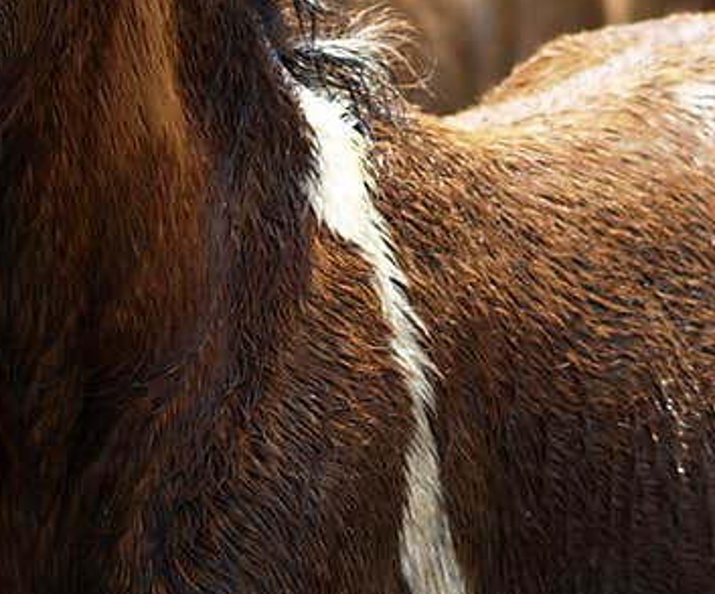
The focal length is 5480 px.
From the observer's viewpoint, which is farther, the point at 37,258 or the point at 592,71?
the point at 592,71

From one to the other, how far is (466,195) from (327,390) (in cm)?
53

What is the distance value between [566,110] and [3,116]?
1.39 meters

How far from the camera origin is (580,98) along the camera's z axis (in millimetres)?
6055

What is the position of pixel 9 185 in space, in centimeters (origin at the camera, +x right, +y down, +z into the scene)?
(-30, -10, 475)

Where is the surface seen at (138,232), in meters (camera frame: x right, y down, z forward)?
(-0.19, -0.06, 4.80)

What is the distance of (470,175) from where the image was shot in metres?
5.40

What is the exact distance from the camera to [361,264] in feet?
16.5

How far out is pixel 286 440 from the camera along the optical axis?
4777mm

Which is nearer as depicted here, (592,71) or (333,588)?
(333,588)

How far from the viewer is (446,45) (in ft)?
34.8

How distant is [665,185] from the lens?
566 centimetres

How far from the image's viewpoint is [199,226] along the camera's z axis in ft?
16.0

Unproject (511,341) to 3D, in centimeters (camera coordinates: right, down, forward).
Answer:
(15, 4, 518)

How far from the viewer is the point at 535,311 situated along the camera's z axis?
17.2ft

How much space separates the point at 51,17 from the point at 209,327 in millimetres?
352

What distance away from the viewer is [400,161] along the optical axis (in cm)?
525

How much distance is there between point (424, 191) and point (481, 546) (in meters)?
0.38

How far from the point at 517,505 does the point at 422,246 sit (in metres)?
0.26

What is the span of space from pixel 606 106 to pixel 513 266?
71cm
